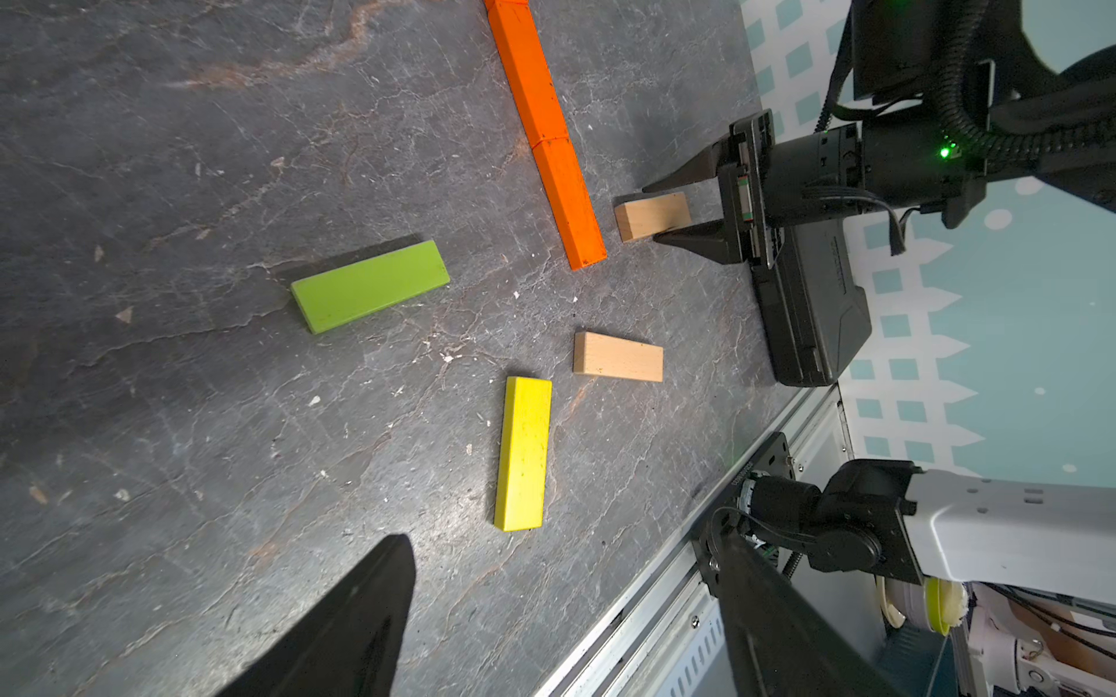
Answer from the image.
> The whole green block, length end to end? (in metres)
About 0.074 meters.
